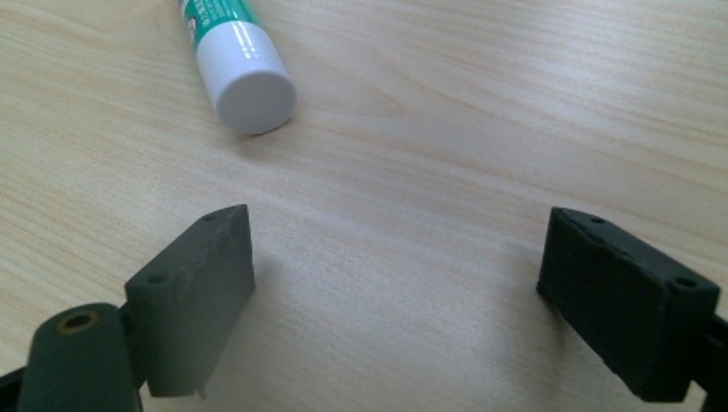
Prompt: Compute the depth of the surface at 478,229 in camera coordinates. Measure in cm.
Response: Roughly 11.3 cm.

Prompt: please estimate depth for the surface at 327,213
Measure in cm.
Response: Approximately 11.5 cm.

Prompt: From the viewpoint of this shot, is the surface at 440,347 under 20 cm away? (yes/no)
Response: yes

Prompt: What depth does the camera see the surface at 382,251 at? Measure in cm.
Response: Depth: 10.9 cm.

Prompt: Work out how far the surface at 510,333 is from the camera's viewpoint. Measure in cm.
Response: 9.8 cm from the camera.

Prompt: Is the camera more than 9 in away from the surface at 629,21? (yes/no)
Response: no

